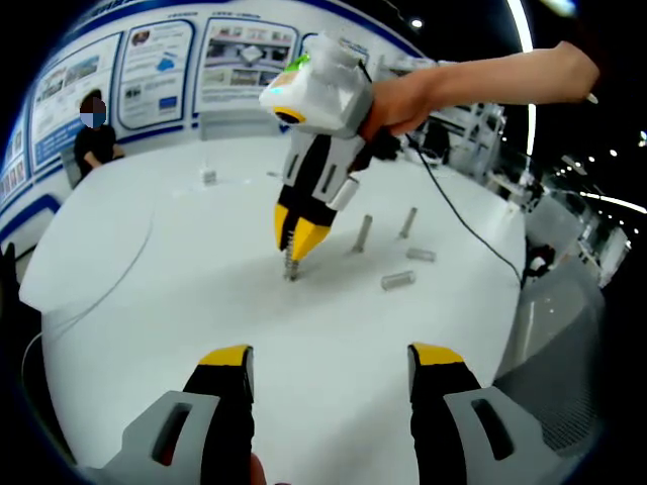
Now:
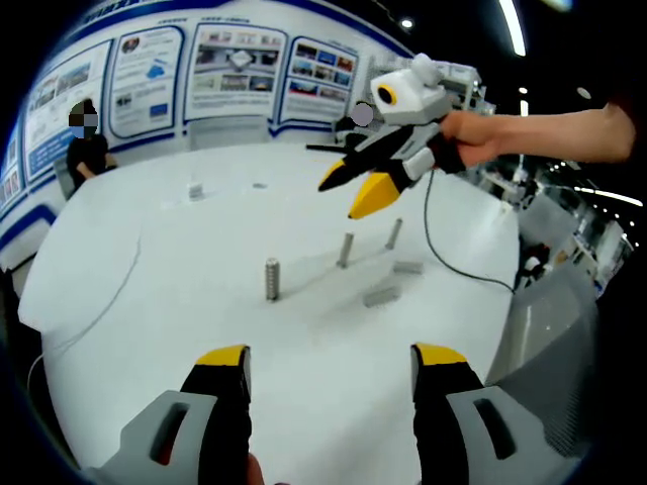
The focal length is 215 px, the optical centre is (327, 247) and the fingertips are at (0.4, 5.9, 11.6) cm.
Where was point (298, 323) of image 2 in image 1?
[310, 309]
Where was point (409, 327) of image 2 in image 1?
[425, 313]
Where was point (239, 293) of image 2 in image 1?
[249, 278]
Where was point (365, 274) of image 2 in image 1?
[381, 259]
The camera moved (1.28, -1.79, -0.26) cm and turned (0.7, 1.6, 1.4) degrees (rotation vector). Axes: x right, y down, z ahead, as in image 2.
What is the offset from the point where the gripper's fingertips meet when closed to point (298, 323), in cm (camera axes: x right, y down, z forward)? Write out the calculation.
In image 1: (310, 309)
Lens distortion: too large to triangulate
Estimated depth ≈ 22.6 cm
Right of the camera ≈ -3.2 cm
Down from the camera ≈ 8.5 cm
From the fingertips = (right, down, depth) - fingertips = (-3.2, 8.5, 22.6) - (0.4, 5.9, 11.6) = (-3.6, 2.6, 11.0) cm
Between the fingers? no
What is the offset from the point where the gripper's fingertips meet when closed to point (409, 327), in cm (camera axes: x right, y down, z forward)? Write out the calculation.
In image 1: (425, 313)
Lens distortion: too large to triangulate
Estimated depth ≈ 24.3 cm
Right of the camera ≈ 10.4 cm
Down from the camera ≈ 10.1 cm
From the fingertips = (right, down, depth) - fingertips = (10.4, 10.1, 24.3) - (0.4, 5.9, 11.6) = (10.0, 4.2, 12.7) cm
Between the fingers? no
